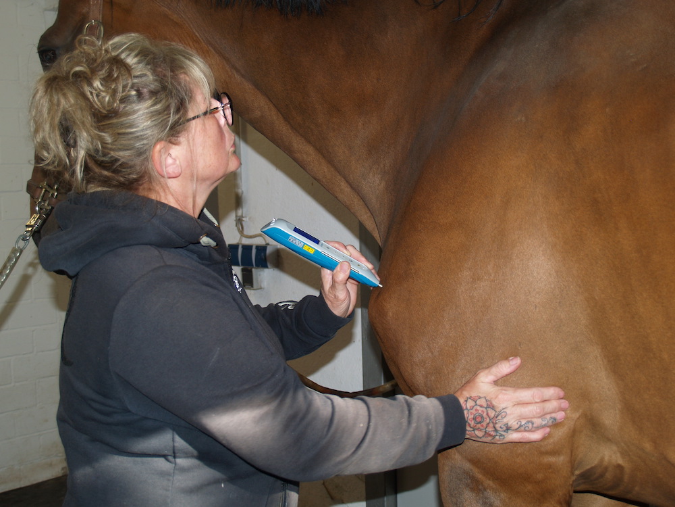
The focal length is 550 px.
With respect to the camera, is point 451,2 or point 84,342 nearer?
point 84,342

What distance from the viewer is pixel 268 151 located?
2346 millimetres

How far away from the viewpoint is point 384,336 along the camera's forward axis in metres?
0.98

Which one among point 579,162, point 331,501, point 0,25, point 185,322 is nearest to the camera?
point 185,322

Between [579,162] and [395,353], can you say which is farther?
[395,353]

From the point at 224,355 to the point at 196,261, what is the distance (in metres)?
0.18

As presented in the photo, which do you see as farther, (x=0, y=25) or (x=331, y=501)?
(x=0, y=25)

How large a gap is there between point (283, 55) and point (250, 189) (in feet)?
4.40

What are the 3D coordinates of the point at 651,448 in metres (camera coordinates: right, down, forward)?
(0.46, 0.28, 0.81)

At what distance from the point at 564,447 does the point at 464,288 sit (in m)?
0.28

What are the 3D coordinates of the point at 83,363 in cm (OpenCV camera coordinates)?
(-35, 15, 76)

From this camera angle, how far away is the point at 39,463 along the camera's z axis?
9.48ft

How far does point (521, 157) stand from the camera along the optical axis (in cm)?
85

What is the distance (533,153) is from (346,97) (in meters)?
0.45

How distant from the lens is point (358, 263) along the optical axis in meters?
1.00

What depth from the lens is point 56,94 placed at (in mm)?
784

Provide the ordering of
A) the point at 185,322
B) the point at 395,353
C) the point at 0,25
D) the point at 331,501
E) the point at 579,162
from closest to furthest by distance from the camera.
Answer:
the point at 185,322 → the point at 579,162 → the point at 395,353 → the point at 331,501 → the point at 0,25

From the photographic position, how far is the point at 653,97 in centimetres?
76

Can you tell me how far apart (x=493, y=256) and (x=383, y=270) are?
23 centimetres

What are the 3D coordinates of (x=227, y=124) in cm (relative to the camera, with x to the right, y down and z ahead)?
(-19, -22, 93)

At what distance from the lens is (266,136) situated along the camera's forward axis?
142cm

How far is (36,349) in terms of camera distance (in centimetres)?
286

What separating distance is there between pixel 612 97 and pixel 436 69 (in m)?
0.35
